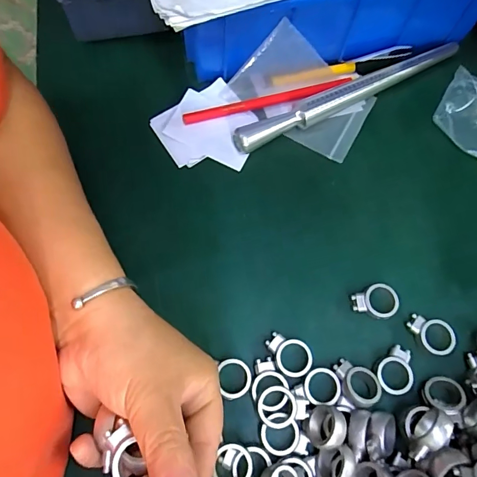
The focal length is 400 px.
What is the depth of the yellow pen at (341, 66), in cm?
36.5
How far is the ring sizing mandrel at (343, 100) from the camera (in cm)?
35.4
